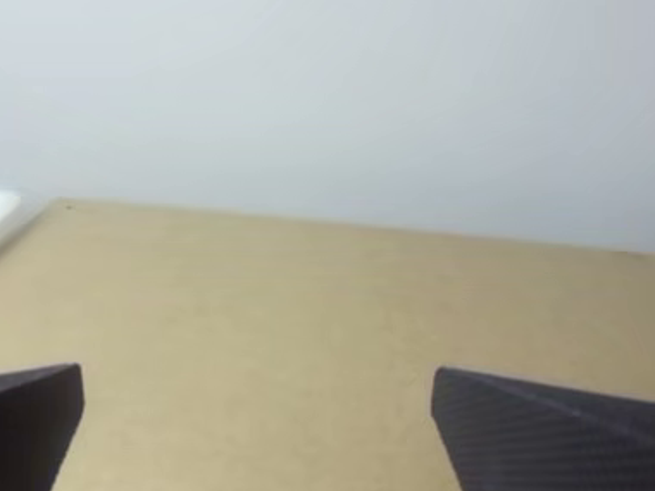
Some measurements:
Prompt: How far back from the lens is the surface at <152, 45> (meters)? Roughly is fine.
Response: 0.62 m

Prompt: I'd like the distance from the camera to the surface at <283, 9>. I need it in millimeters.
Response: 598 mm

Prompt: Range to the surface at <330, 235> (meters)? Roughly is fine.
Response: 0.53 m

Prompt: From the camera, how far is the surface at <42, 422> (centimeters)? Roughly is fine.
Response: 8 cm

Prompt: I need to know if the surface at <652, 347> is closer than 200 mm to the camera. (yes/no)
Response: no

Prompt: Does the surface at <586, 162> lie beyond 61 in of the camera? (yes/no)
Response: no

